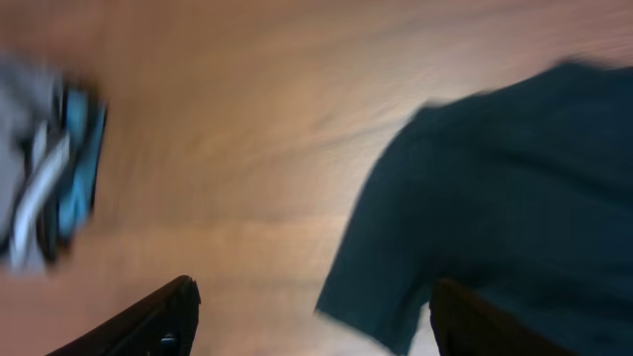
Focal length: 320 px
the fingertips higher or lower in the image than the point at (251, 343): higher
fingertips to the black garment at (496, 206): 305mm
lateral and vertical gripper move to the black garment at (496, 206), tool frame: right: 189mm / down: 95mm
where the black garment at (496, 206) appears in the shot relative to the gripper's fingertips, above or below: above
